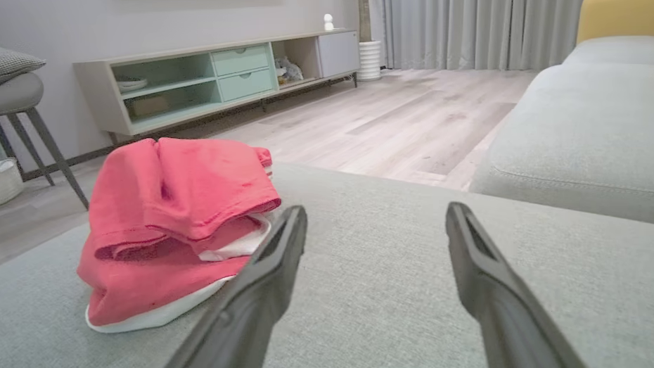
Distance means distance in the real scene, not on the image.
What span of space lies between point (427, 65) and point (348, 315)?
389.3cm

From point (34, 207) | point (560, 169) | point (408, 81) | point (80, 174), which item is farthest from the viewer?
point (408, 81)

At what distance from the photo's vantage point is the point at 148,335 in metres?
0.27

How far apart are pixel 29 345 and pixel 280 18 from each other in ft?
9.49

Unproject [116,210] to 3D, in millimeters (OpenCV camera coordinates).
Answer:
(-175, 22, 311)

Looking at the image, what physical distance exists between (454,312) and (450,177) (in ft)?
3.62

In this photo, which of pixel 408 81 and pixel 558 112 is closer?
pixel 558 112

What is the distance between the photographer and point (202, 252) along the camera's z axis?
0.992 ft

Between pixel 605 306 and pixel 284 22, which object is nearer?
pixel 605 306

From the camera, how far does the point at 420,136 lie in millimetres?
1733

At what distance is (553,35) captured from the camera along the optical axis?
2.86 meters

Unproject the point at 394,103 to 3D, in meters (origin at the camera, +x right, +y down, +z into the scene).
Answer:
(0.485, -0.573, 2.442)

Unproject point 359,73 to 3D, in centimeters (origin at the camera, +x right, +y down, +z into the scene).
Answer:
(31.8, -106.2, 333.3)

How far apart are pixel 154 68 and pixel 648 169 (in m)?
2.32

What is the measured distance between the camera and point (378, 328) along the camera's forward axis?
228 mm

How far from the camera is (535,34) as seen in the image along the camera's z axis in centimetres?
294.7

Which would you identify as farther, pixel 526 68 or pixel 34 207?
pixel 526 68

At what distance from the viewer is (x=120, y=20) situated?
202.8cm

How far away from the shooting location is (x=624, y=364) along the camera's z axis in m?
0.17

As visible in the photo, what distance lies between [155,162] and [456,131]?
166.0 cm

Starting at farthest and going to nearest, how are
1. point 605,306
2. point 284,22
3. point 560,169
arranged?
point 284,22 > point 560,169 > point 605,306

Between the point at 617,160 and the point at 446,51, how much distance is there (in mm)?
3443

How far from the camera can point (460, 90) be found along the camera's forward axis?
2.60 m
